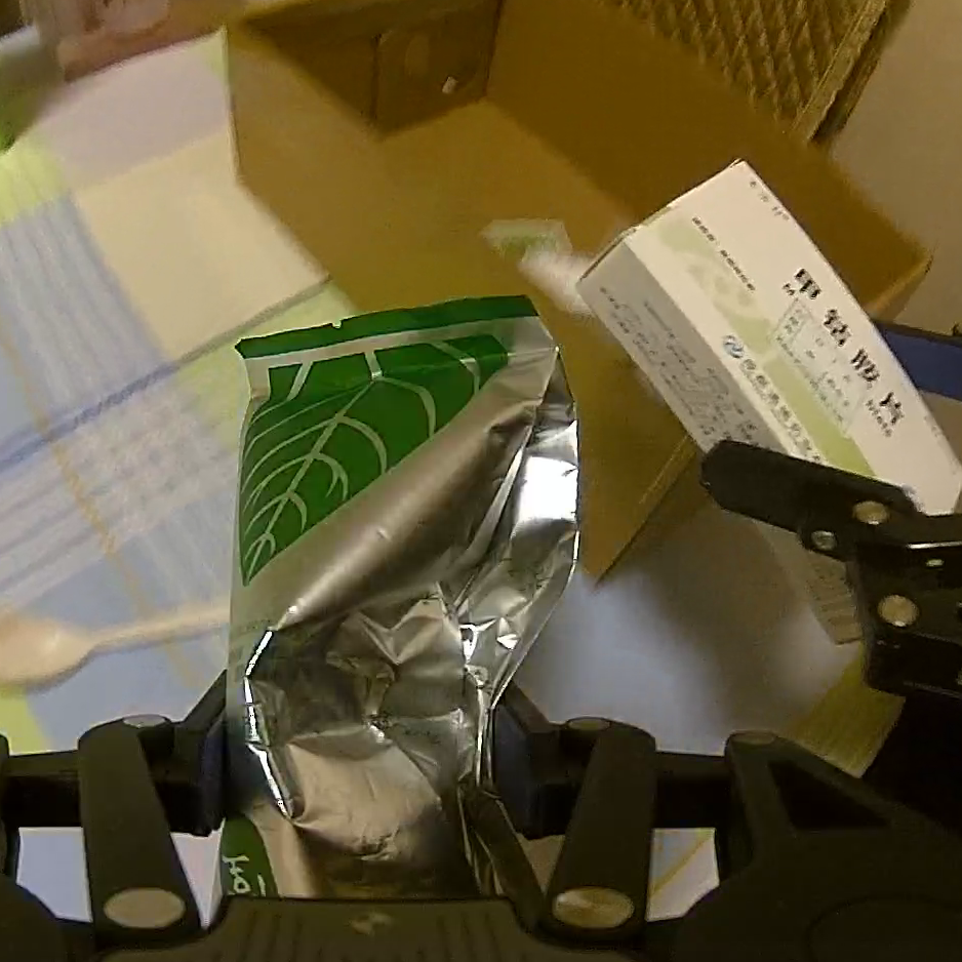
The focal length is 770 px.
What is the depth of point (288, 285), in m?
0.42
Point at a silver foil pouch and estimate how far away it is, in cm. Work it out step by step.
Pixel: (410, 446)
Edge pixels: (233, 590), (556, 602)
Apparent size = √((556 - 233)² + (602 - 590)²) = 323 px
Physical size ≈ 5.6 cm
Depth = focal length · physical size / apparent size = 770 · 5.6 / 323 = 13.3 cm
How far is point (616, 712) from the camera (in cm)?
31.7
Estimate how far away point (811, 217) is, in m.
0.34
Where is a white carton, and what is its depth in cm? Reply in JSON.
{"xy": [718, 293], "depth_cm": 16.5}
